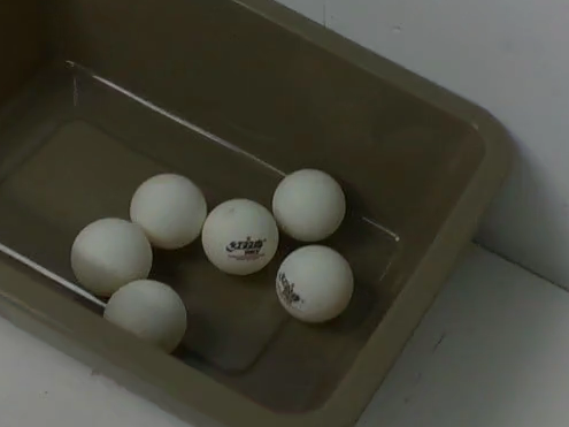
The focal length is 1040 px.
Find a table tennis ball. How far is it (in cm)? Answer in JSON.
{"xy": [312, 282], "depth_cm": 51.7}
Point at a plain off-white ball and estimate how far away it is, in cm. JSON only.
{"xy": [113, 248], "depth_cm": 50.5}
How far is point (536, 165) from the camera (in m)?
0.547
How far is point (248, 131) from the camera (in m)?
0.595
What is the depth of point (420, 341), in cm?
55.3
